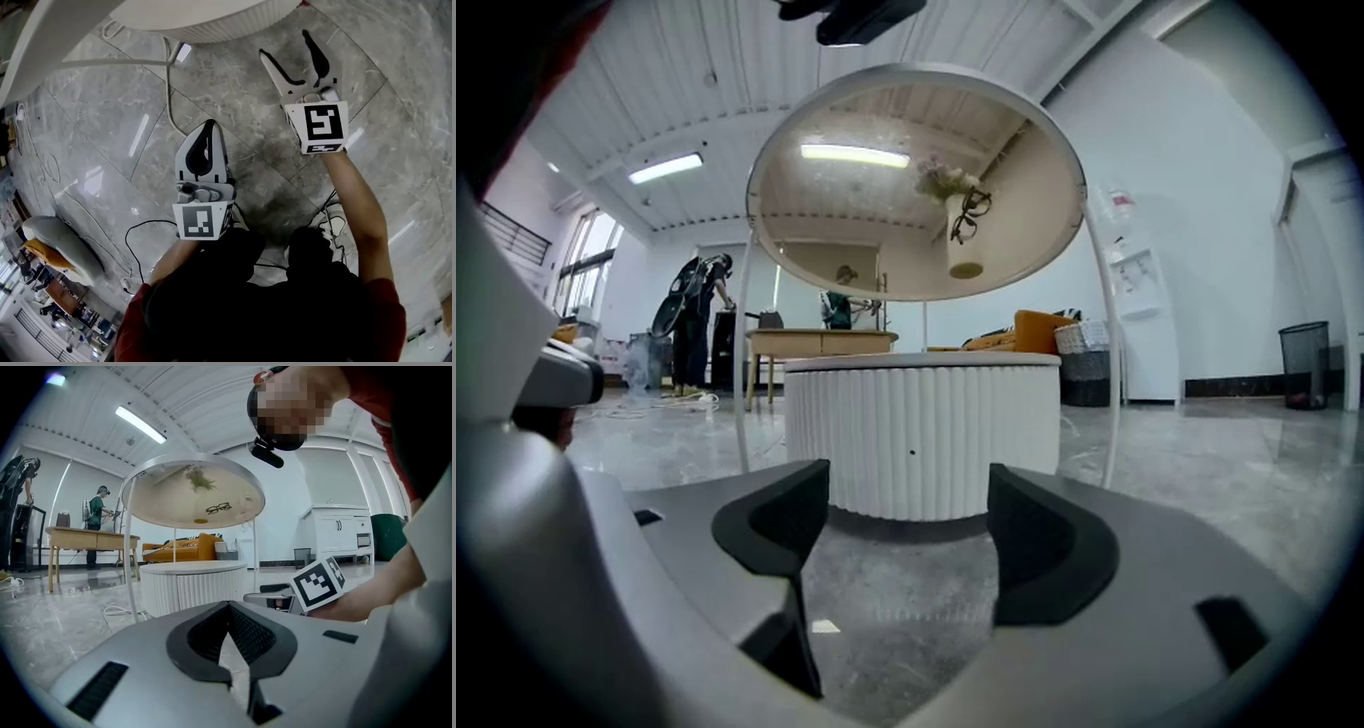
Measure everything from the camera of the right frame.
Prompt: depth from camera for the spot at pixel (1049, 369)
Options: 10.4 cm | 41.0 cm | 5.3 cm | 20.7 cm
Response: 20.7 cm

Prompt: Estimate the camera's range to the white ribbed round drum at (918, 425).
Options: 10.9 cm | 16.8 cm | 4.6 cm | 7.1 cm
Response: 16.8 cm

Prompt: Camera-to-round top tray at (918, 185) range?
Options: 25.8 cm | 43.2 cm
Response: 25.8 cm

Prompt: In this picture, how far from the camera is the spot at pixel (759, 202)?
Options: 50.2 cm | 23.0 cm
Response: 23.0 cm

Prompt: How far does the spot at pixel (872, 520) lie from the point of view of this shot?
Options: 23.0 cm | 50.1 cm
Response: 23.0 cm

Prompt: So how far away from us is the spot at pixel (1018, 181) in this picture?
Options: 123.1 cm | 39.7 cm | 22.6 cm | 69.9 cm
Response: 22.6 cm

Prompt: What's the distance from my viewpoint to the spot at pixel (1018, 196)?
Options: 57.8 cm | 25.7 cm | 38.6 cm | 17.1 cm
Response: 25.7 cm

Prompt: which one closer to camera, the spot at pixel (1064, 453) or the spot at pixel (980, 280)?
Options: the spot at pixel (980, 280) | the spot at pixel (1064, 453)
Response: the spot at pixel (1064, 453)

